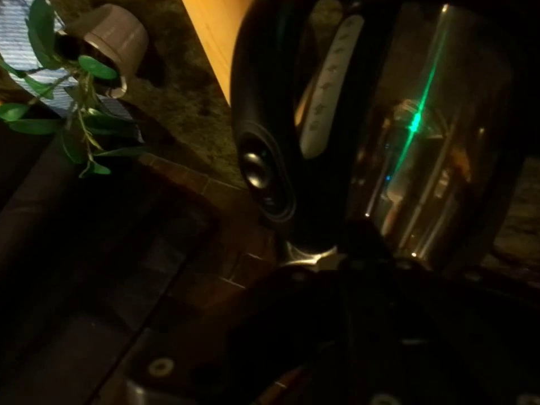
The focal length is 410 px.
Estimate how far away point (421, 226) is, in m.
0.226
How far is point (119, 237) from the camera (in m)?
0.585
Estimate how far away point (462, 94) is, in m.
0.245
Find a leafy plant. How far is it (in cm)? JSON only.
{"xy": [89, 122], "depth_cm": 43.0}
